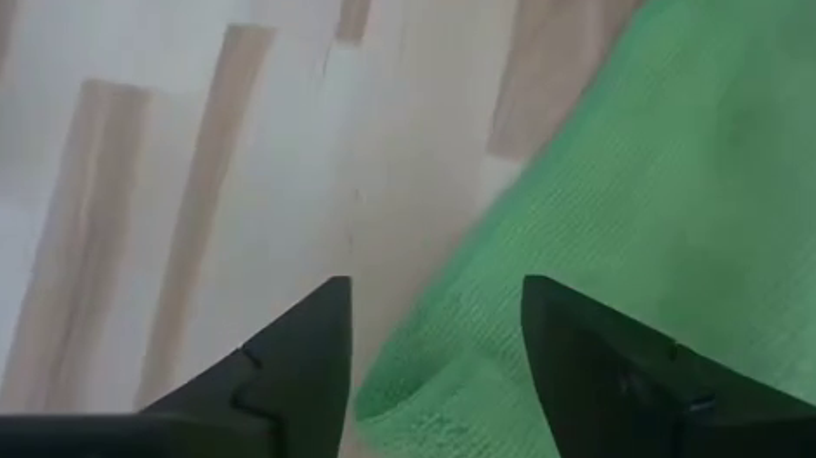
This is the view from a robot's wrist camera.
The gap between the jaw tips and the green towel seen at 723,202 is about 96 millimetres.
